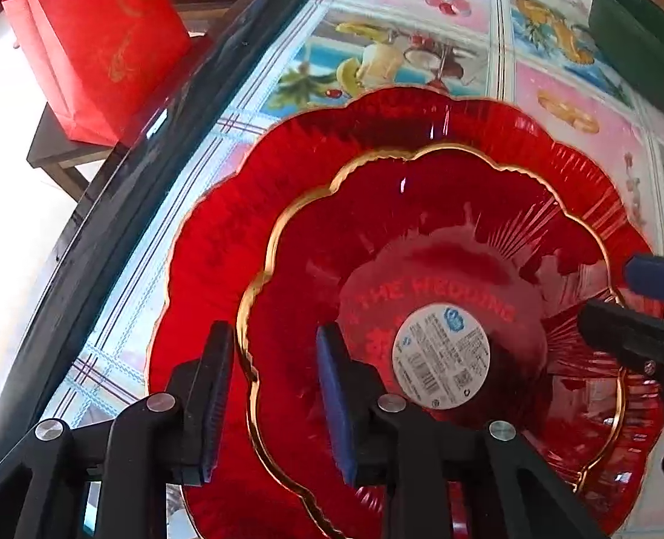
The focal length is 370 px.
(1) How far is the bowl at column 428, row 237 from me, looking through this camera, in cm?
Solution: Estimated at 15.8 cm.
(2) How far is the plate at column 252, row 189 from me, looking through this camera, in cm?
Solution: Estimated at 12.6 cm.
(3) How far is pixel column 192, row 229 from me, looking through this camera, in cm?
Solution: Estimated at 11.5 cm.
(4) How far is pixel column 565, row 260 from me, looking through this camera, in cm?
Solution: Estimated at 14.5 cm.
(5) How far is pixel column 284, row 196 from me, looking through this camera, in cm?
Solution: Estimated at 13.2 cm.
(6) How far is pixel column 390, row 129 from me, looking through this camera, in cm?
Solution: Estimated at 14.2 cm.
